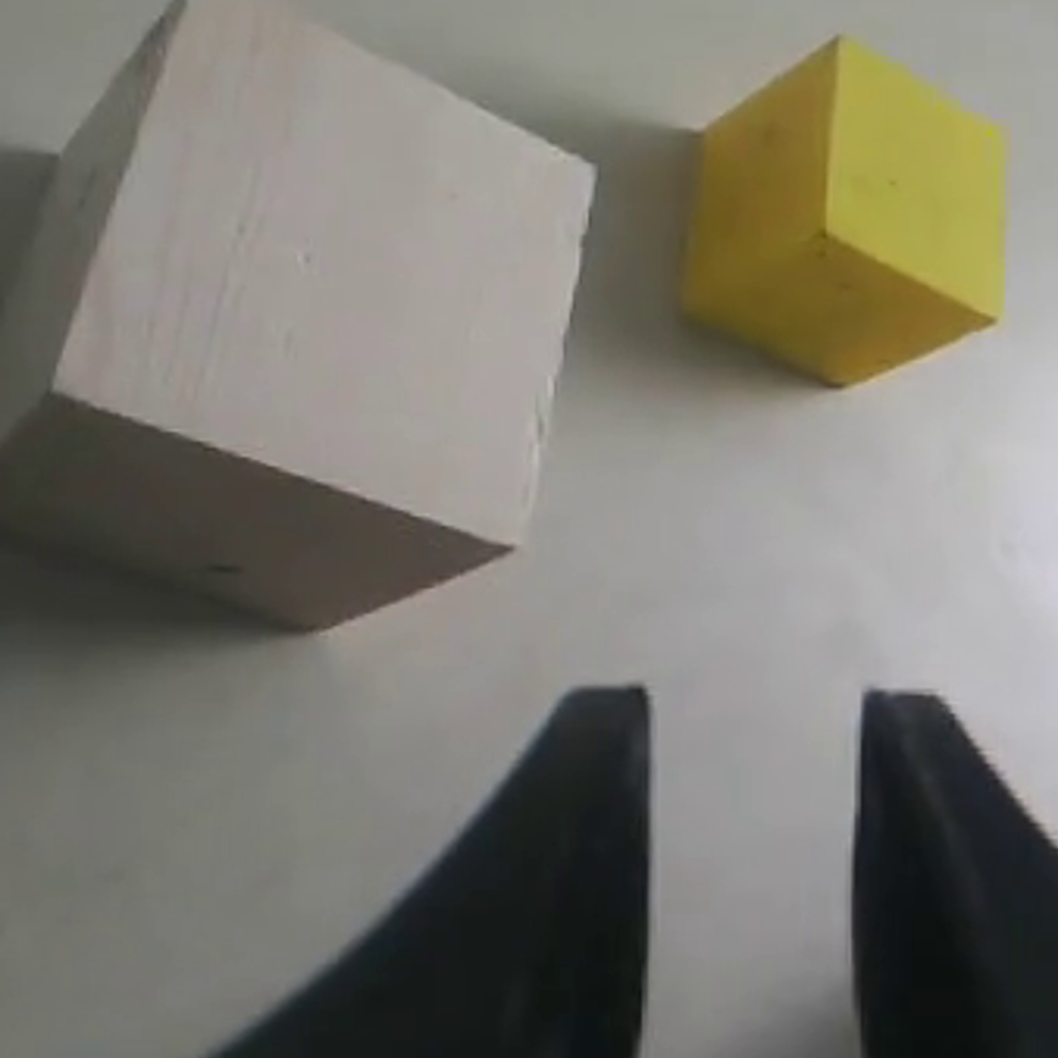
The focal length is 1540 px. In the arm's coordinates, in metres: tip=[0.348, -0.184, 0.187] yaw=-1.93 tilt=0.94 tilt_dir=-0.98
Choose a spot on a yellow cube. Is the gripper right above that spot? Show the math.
Yellow cube: at (846, 220)
Going straight down, the gripper lands at: (25, 894)
Offset right in the picture ≈ 0.144 m
Offset up in the picture ≈ 0.154 m
Picture right, in the arm's axes = (cos(yaw), sin(yaw)) = (cos(-1.93), sin(-1.93)) = (-0.352, -0.936)
Picture up, in the arm's axes = (-sin(yaw), cos(yaw)) = (0.936, -0.352)
Move = offset right × picture right + offset up × picture up = 0.144 × (-0.352, -0.936) + 0.154 × (0.936, -0.352) = (0.093, -0.189) m
Goal = tip + move = (0.348, -0.184) + (0.093, -0.189) = (0.441, -0.373) m
Length of the move = √(0.093² + (-0.189)²) = 0.211 m
Lined up (within 0.02 m)? 0.211 ≥ 0.02, so no
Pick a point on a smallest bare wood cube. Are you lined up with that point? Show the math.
Smallest bare wood cube: at (264, 392)
Going straight down, the gripper lands at: (25, 894)
Offset right in the picture ≈ 0.004 m
Offset up in the picture ≈ 0.072 m
Picture right, in the arm's axes = (cos(yaw), sin(yaw)) = (cos(-1.93), sin(-1.93)) = (-0.352, -0.936)
Picture up, in the arm's axes = (-sin(yaw), cos(yaw)) = (0.936, -0.352)
Move = offset right × picture right + offset up × picture up = 0.004 × (-0.352, -0.936) + 0.072 × (0.936, -0.352) = (0.066, -0.029) m
Goal = tip + move = (0.348, -0.184) + (0.066, -0.029) = (0.414, -0.213) m
Length of the move = √(0.066² + (-0.029)²) = 0.072 m
Lined up (within 0.02 m)? 0.072 ≥ 0.02, so no
